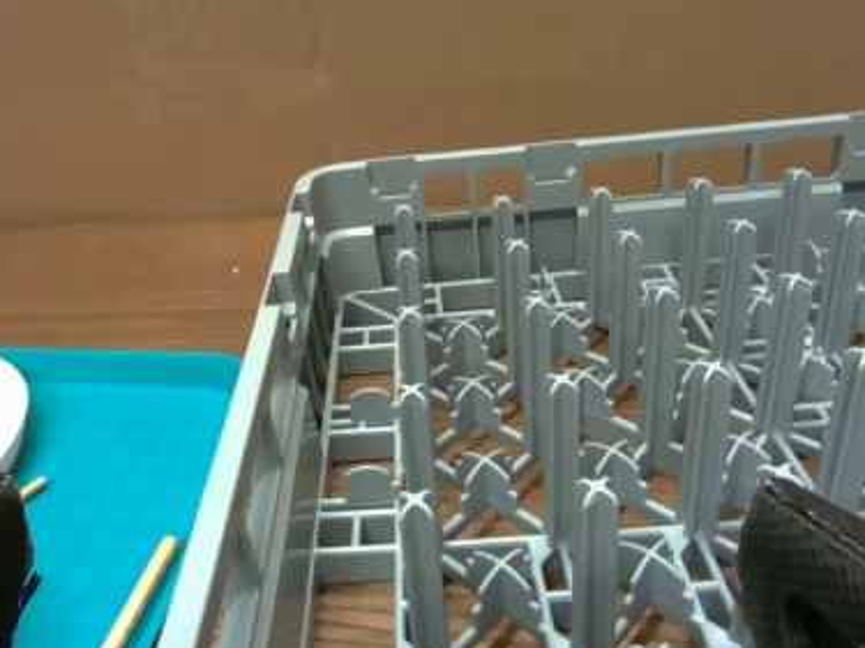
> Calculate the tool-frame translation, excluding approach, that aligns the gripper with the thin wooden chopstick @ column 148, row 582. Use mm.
Shift 96 millimeters to the left and 182 millimeters down.
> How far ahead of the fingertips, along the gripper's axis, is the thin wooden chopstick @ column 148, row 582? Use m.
Roughly 0.146 meters.
